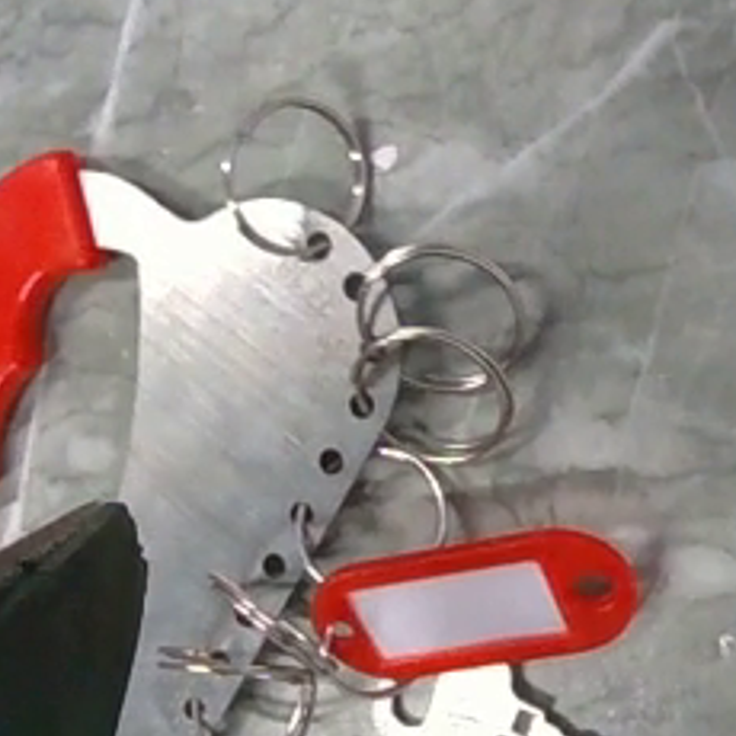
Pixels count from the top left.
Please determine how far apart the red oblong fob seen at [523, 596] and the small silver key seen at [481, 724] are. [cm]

2.7 cm

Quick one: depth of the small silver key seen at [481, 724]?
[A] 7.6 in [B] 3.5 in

A

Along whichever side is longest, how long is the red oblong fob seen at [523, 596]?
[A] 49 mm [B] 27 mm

A

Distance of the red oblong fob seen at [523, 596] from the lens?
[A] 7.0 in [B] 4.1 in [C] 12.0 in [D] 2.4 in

A

